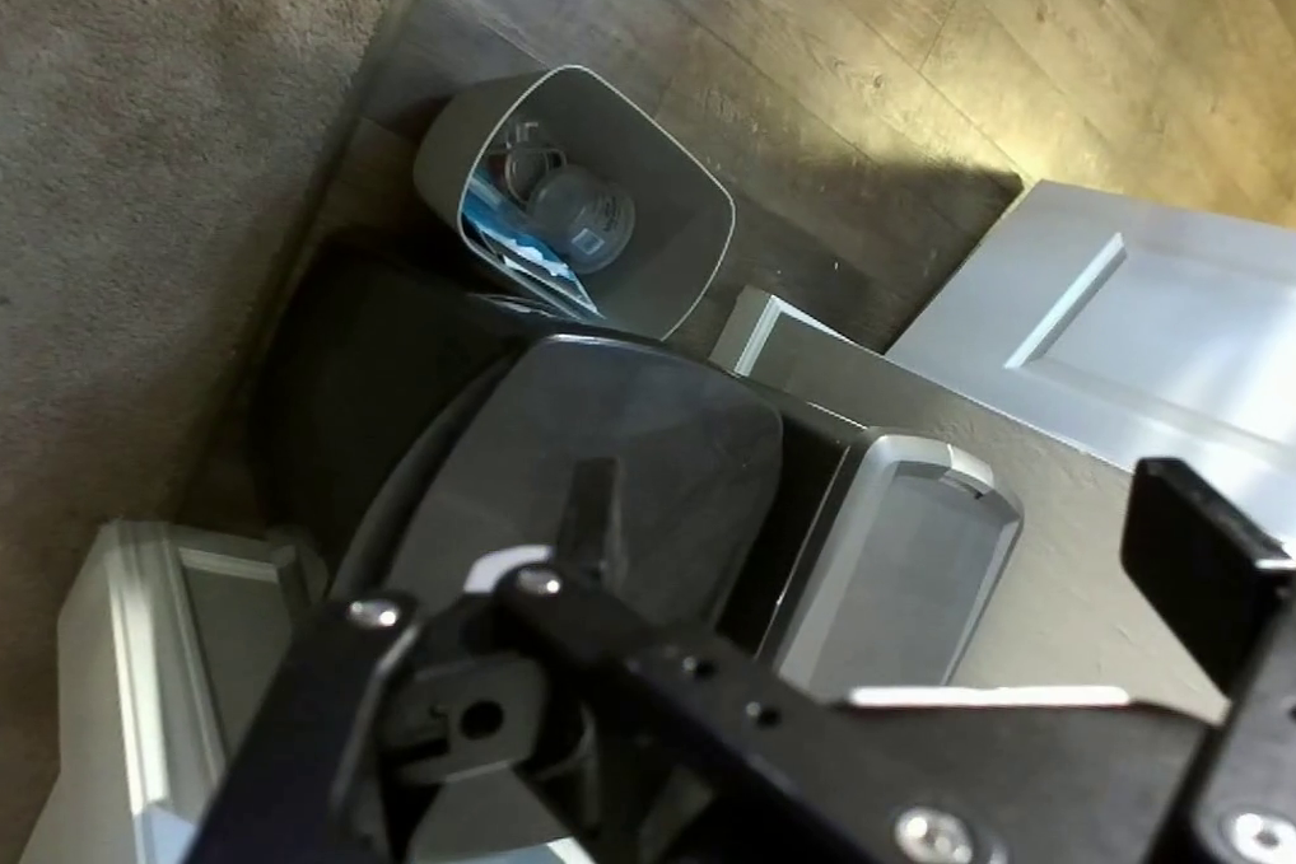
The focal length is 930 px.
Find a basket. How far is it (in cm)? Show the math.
Position in the image: (670, 222)
Endpoints: (456, 95), (695, 305)
Apparent size = √((695 - 456)² + (305 - 95)²) = 318 px
Physical size ≈ 33.8 cm
Depth = focal length · physical size / apparent size = 930 · 33.8 / 318 = 98.8 cm
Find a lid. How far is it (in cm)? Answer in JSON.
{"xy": [665, 419], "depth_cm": 65.3}
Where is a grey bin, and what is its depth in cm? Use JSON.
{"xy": [919, 571], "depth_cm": 83.6}
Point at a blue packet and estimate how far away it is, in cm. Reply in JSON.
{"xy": [517, 242], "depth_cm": 96.6}
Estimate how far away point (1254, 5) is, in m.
1.797
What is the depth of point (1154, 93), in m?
1.727
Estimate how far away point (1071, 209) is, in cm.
154.5
